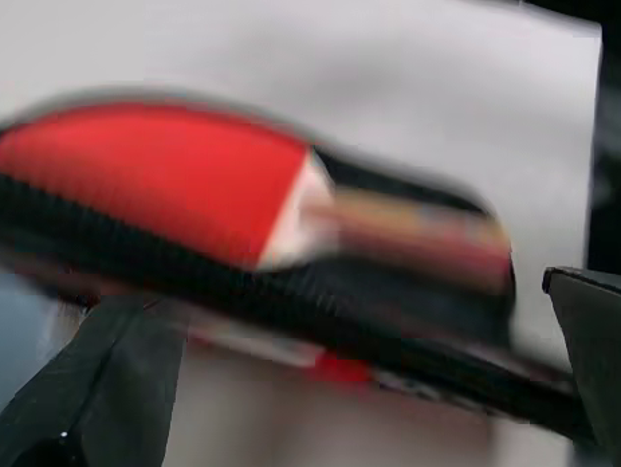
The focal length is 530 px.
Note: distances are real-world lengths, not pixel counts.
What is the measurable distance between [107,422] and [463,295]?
0.191 m

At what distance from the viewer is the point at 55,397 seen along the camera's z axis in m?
0.064

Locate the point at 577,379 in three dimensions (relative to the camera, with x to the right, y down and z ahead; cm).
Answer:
(4.8, 2.6, 9.4)

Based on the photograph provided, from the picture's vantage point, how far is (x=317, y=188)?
27.4 cm

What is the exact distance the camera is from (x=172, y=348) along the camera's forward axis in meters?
0.095

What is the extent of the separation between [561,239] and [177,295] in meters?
0.267

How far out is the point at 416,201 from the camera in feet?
0.933

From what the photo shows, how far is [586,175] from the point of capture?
35.5 cm

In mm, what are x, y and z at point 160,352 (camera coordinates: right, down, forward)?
(-25, 20, 88)

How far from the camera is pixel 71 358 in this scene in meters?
0.070

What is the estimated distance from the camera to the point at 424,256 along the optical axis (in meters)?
0.241

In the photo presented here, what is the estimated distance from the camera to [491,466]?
193 mm

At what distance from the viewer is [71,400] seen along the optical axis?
63 millimetres

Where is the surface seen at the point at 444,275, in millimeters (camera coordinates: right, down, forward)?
(61, 19, 240)
